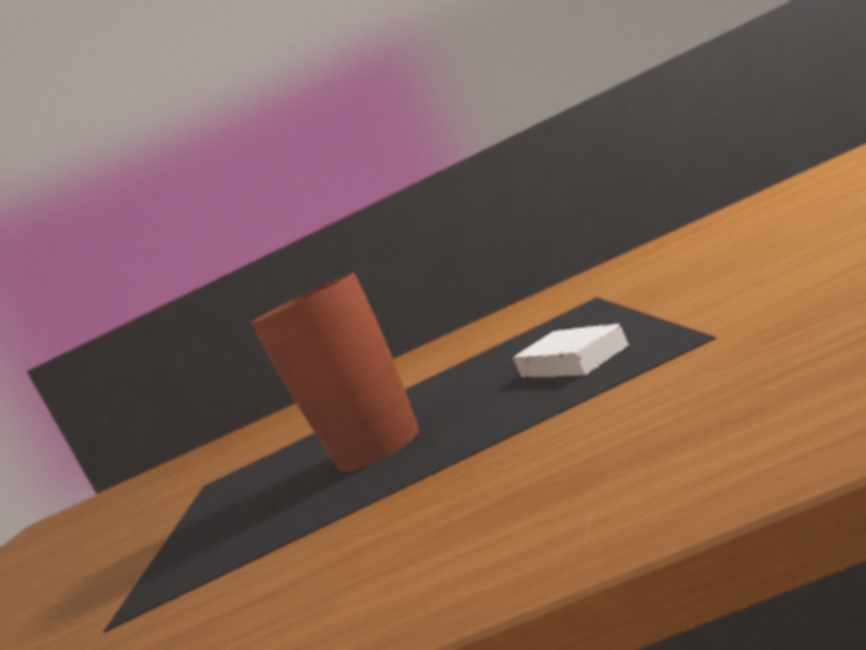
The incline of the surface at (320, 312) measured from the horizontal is 89 deg.
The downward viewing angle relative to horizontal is 8 deg.
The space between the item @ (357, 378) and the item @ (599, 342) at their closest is 8 cm.
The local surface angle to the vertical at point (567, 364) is 0 deg.
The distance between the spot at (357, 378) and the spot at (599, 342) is 16 cm.
